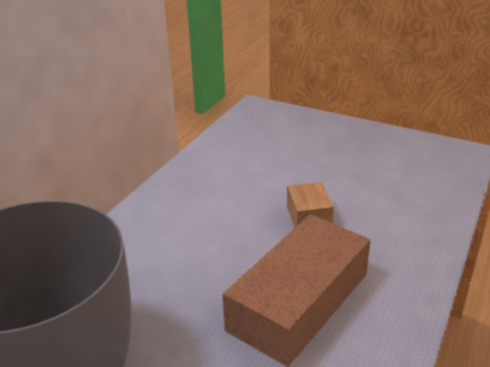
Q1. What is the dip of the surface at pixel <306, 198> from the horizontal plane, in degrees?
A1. 0

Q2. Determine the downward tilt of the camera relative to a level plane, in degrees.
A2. 34

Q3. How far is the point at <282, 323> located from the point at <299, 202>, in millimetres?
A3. 276

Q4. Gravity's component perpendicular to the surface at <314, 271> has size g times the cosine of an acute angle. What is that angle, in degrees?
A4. 0

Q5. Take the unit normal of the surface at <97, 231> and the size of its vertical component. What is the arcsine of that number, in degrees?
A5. 1

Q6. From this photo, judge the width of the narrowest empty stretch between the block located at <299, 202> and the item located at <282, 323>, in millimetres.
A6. 43

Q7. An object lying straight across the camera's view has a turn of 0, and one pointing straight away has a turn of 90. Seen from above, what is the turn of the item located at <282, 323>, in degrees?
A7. 52

